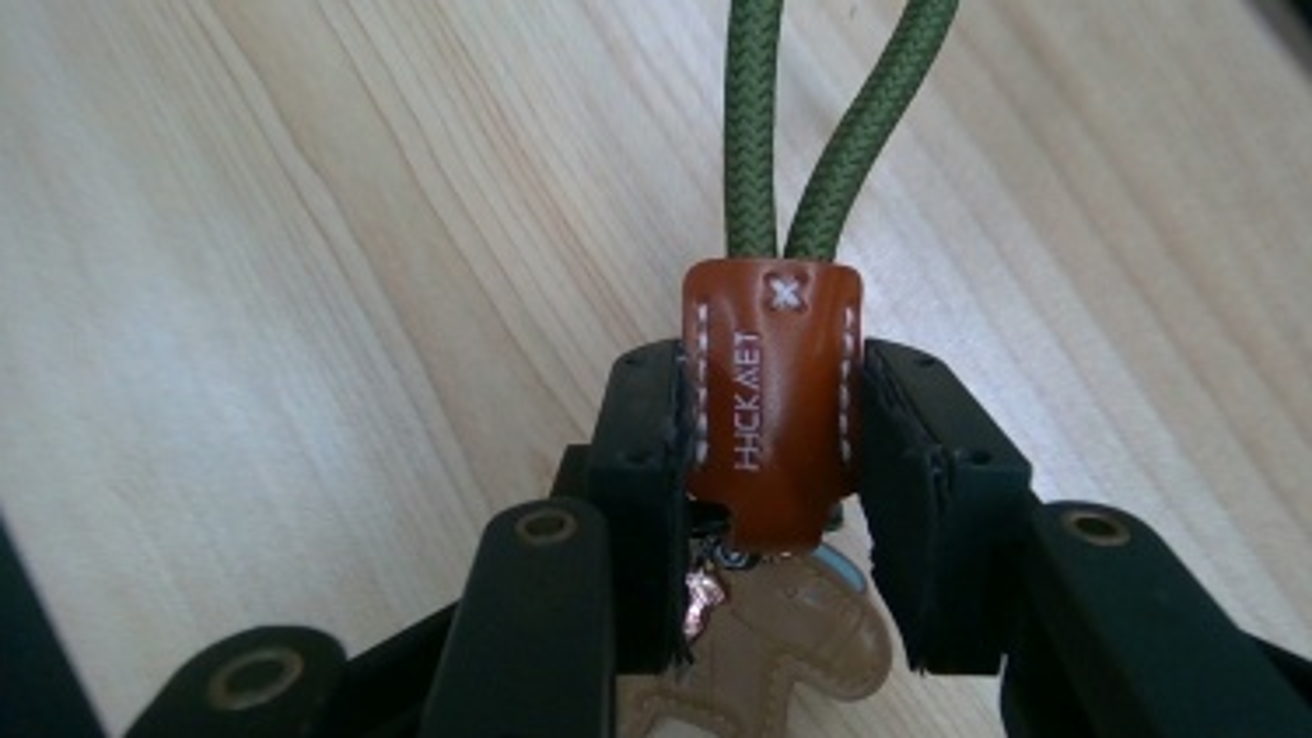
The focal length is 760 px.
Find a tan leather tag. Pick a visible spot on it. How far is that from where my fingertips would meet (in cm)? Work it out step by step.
Where the fingertips would meet: pixel (769, 404), depth ≈ 11.2 cm
Tan leather tag: pixel (767, 306), depth ≈ 8.3 cm
Ahead = object depth - fingertip depth = 8.3 - 11.2 = -2.9 cm
Right of the fingertips ≈ -0.2 cm
Down from the fingertips ≈ -1.2 cm
Total distance = √(ahead² + right² + down²) = √((-2.9)² + (-0.2)² + (-1.2)²) = 3.1 cm
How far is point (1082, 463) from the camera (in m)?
0.150
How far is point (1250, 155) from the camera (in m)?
0.155
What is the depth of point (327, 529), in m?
0.152
